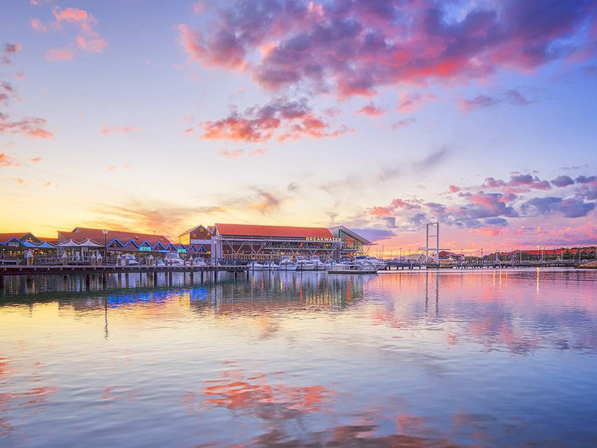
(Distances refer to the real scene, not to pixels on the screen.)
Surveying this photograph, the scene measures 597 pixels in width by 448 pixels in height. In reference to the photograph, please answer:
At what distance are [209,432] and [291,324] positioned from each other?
45.3 feet

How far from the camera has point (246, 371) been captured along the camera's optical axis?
43.6 feet

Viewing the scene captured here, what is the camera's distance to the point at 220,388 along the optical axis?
11508mm

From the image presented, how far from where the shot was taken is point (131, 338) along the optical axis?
60.4 feet

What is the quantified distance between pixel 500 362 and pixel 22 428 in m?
13.0

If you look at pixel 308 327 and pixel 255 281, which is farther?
pixel 255 281

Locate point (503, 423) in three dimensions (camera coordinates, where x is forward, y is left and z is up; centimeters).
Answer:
(935, -417, -405)

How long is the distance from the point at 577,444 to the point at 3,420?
11.2 meters

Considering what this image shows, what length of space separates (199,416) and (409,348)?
30.6 ft

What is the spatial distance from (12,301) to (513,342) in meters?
33.4

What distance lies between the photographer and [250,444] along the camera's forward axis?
26.6 feet

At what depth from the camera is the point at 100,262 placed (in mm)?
70174

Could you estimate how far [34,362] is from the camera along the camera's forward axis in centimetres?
1443

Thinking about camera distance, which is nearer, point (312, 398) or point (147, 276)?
point (312, 398)

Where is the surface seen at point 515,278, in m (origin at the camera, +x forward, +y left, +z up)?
(72.17, -34.40, -8.71)

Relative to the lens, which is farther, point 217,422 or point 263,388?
point 263,388

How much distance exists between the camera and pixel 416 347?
16.7 meters

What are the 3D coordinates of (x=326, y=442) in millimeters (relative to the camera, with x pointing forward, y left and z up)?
(8250, -501, -3933)

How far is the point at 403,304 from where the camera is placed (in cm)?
3167

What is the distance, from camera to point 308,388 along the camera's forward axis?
11.6 m

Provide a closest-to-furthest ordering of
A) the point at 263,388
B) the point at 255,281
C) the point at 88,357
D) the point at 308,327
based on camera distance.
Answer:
the point at 263,388 → the point at 88,357 → the point at 308,327 → the point at 255,281

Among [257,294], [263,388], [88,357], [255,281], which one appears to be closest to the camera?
[263,388]

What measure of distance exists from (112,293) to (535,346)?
35.7 m
